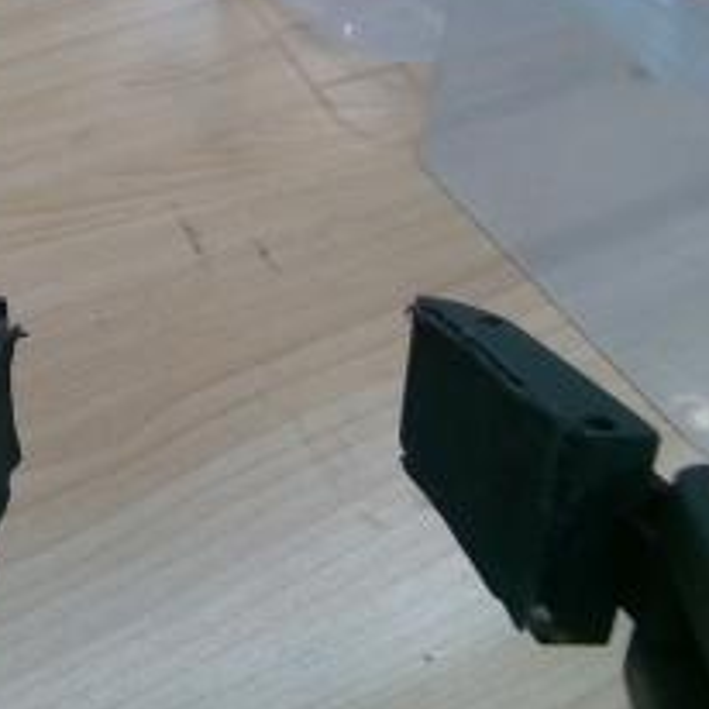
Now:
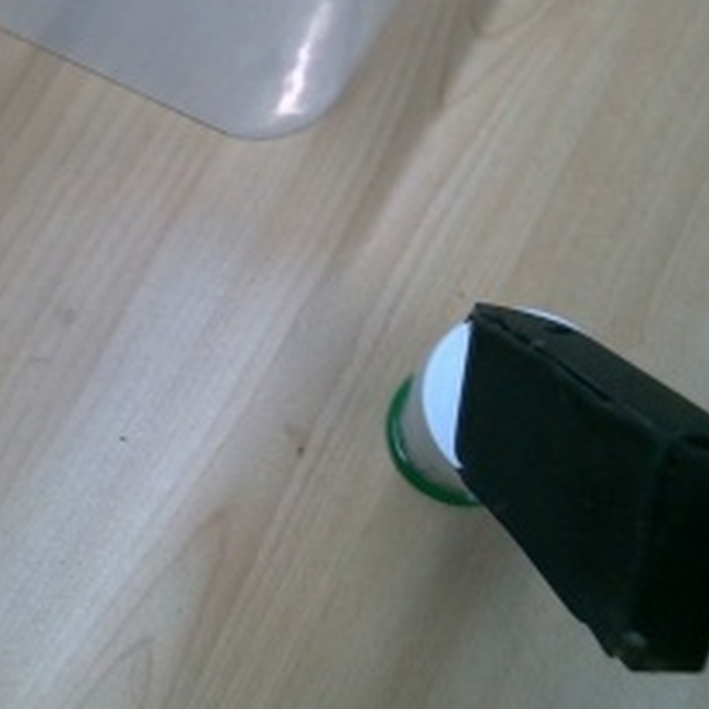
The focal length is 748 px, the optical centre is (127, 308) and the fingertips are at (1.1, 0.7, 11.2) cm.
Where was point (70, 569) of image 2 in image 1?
out of view
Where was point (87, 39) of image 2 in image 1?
[561, 275]
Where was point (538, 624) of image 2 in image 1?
out of view
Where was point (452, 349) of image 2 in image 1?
out of view
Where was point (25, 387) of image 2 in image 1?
[346, 537]
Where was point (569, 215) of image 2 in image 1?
out of view
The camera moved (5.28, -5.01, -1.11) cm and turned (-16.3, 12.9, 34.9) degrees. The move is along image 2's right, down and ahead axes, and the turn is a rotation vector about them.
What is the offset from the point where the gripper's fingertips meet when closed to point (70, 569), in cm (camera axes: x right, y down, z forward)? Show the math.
In image 1: out of view, so can't triangulate
Estimated depth ≈ 20.9 cm
Right of the camera = (x − centre x) × depth ÷ focal length = (70 − 127) × 20.9 ÷ 748 = -1.6 cm
Down from the camera = (y − centre y) × depth ÷ focal length = (569 − 308) × 20.9 ÷ 748 = 7.3 cm
From the fingertips = (right, down, depth) − fingertips = (-1.6, 7.3, 20.9) − (1.1, 0.7, 11.2) = (-2.7, 6.6, 9.7) cm
If I closed now, would that point be between the fingertips? no
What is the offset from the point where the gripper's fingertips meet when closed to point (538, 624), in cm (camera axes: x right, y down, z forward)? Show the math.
In image 1: out of view, so can't triangulate
Estimated depth ≈ 18.6 cm
Right of the camera ≈ 10.3 cm
Down from the camera ≈ 8.0 cm
From the fingertips = (right, down, depth) − fingertips = (10.3, 8.0, 18.6) − (1.1, 0.7, 11.2) = (9.2, 7.3, 7.4) cm
If I closed now, would that point be between the fingertips? no
